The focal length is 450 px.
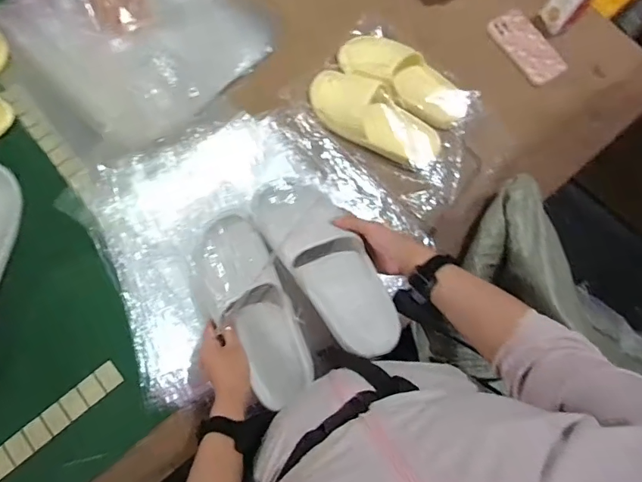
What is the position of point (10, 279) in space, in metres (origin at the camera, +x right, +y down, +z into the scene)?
(-0.483, 0.059, 0.692)

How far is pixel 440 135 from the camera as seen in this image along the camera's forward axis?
2.571 ft

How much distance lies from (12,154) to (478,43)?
33.37 inches

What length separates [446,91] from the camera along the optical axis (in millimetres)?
806

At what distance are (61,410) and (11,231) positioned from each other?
0.940ft

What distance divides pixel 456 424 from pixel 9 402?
2.307ft

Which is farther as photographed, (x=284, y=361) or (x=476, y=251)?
(x=476, y=251)

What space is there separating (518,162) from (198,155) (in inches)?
22.73

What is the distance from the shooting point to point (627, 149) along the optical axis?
4.145 ft

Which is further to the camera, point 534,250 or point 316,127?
point 316,127

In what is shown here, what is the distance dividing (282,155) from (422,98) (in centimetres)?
27.1

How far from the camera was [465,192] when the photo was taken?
2.460ft

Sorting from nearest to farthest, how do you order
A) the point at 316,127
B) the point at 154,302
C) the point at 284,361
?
1. the point at 284,361
2. the point at 154,302
3. the point at 316,127

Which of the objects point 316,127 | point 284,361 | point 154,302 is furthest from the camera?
point 316,127

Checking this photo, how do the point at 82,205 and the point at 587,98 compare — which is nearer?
the point at 82,205

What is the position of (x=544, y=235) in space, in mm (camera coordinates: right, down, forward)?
(334, -9, 688)

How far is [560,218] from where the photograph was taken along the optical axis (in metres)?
1.064

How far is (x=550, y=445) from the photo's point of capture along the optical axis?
273 millimetres

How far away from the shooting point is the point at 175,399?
0.651 metres

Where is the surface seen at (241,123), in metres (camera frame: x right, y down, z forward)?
(-0.136, -0.201, 0.773)

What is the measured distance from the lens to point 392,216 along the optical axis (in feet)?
2.494

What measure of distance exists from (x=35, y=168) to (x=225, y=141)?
0.318m

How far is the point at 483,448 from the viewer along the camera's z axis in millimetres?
276
